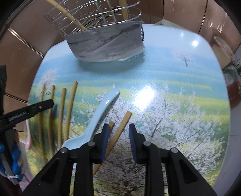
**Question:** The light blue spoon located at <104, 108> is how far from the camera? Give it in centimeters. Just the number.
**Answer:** 14.0

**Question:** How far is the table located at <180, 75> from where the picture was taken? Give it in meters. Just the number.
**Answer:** 0.131

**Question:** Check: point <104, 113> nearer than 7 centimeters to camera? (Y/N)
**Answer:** N.

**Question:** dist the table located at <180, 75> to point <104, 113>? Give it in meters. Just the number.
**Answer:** 0.148

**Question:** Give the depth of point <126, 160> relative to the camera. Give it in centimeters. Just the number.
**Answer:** 12.0

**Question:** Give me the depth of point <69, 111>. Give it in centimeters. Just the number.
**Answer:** 15.9

